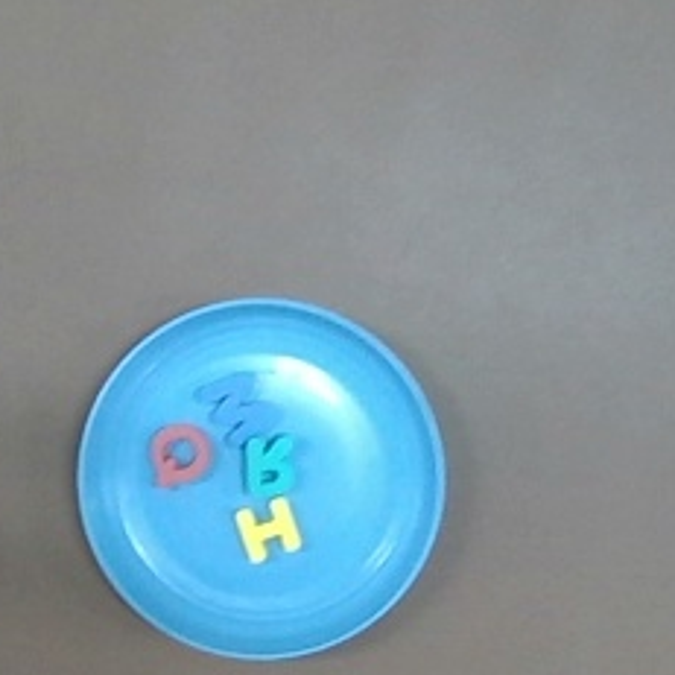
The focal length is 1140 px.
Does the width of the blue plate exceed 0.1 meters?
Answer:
yes
